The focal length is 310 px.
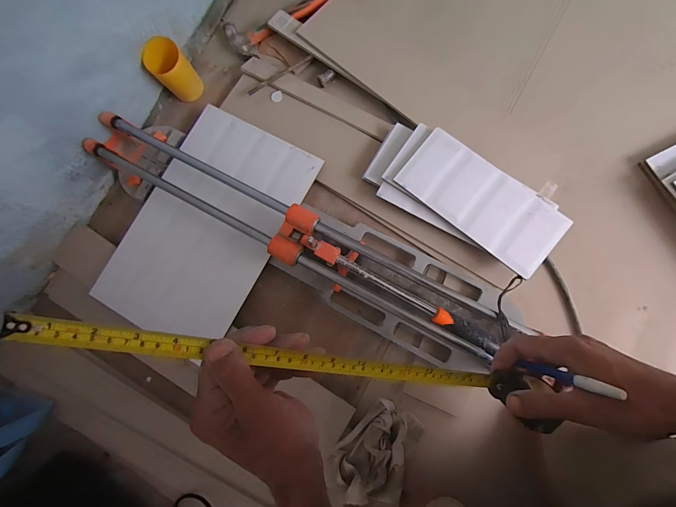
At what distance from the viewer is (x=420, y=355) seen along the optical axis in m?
0.489

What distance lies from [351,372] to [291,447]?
0.253 feet

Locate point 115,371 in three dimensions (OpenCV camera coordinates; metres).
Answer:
(-0.377, 0.199, 0.528)

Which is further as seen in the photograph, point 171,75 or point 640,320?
point 171,75

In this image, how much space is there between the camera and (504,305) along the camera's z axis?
0.488 meters

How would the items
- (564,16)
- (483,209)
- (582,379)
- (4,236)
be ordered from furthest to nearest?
(564,16) > (4,236) > (483,209) > (582,379)

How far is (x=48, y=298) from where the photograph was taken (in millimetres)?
550

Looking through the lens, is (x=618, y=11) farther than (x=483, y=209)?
Yes

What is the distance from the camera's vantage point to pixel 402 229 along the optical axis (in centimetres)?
52.5

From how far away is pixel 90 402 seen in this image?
56.8 cm

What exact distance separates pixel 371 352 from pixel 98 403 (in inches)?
20.39

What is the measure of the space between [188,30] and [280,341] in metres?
0.642

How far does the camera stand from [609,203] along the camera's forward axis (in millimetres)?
511

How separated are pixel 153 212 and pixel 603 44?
2.798 feet

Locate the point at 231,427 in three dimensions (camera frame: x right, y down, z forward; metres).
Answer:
(-0.077, 0.125, 0.223)

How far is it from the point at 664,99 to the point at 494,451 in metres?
0.648

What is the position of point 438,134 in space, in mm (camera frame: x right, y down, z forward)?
(158, -188, 492)

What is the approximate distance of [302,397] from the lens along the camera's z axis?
0.753m

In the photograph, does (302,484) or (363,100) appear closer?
(302,484)

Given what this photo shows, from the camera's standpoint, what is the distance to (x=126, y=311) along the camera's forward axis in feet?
1.763

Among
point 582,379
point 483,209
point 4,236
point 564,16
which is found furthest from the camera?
point 564,16

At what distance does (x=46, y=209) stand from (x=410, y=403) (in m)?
0.683

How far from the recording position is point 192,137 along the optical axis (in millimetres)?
542
